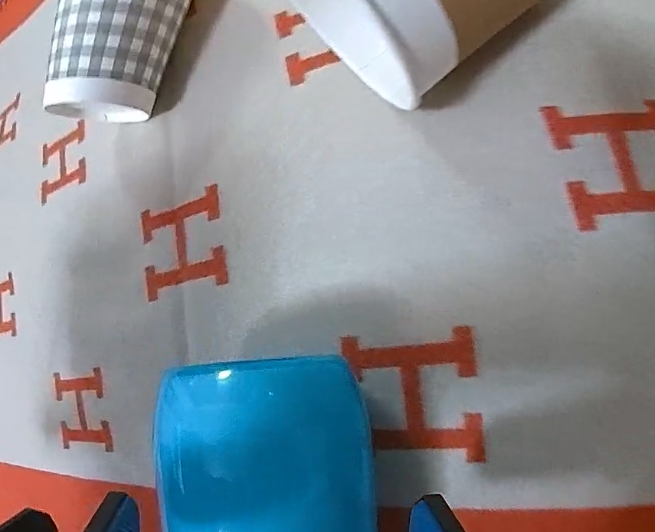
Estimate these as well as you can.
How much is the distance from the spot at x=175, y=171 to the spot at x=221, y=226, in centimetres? 4.1 centimetres
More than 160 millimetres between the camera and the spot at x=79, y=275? Yes
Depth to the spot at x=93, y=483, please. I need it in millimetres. 205 millimetres
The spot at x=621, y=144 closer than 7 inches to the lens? Yes
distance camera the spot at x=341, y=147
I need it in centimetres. 17.1 centimetres
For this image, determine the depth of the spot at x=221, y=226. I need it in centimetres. 18.8 centimetres
